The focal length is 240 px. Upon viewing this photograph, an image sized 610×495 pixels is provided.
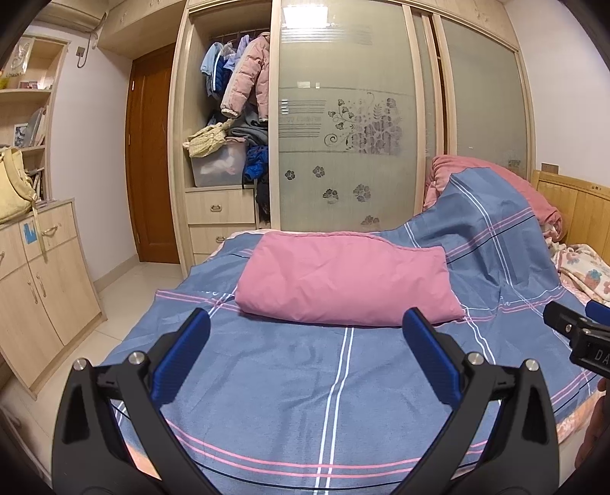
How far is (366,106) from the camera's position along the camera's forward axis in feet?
3.419

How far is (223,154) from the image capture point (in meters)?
1.209

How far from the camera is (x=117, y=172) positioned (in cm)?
157.7

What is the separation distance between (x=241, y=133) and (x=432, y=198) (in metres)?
1.058

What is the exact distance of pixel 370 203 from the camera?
121.1 centimetres

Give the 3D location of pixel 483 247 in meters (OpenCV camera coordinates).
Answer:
(0.623, 0.011, 0.646)

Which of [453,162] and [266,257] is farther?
[453,162]

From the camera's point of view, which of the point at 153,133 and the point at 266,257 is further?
the point at 153,133

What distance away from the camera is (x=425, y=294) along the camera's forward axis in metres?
0.482

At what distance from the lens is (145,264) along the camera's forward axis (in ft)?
6.425

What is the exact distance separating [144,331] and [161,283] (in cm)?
146.7

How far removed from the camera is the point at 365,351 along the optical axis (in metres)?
0.409

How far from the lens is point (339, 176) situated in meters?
1.168

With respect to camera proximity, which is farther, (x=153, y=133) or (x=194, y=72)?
(x=153, y=133)

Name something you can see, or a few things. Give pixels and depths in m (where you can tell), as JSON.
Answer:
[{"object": "large blue-grey cover", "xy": [289, 361], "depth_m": 0.385}, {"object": "low cabinet", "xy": [41, 289]}]

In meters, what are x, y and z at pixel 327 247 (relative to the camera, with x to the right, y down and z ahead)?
(0.059, 0.009, 0.623)

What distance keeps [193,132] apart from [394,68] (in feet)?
4.188

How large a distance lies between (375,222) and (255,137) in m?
0.810
